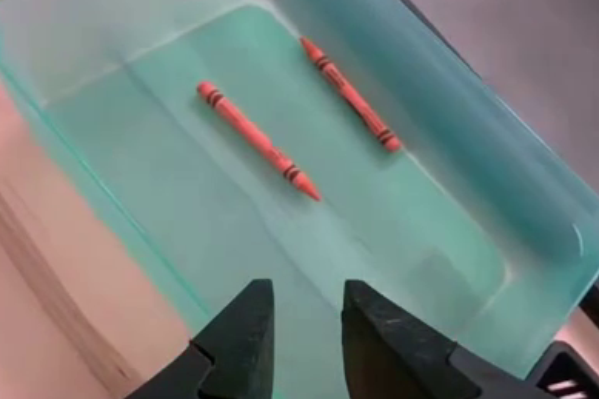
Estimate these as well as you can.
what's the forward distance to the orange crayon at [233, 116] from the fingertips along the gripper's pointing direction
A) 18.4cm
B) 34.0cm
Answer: A
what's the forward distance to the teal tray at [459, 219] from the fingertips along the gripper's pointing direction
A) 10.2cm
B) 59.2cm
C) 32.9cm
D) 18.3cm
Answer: D
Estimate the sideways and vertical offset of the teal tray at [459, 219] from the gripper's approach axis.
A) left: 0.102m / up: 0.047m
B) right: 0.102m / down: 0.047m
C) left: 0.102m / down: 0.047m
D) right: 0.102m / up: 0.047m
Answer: B
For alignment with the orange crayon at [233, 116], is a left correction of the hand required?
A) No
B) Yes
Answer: B
